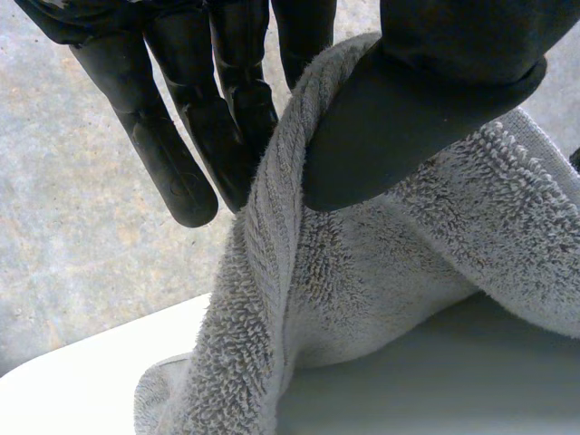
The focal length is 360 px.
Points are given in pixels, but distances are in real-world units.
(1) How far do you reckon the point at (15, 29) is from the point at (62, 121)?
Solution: 0.144 m
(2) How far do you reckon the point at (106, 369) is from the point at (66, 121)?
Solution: 0.391 m
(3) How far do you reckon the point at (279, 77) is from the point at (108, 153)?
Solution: 0.335 m
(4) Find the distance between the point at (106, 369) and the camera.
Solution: 0.488 m
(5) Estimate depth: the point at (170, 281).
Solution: 0.649 m
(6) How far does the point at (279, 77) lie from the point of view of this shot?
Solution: 0.671 m
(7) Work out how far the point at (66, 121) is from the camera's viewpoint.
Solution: 0.572 m
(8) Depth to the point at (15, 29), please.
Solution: 0.540 m
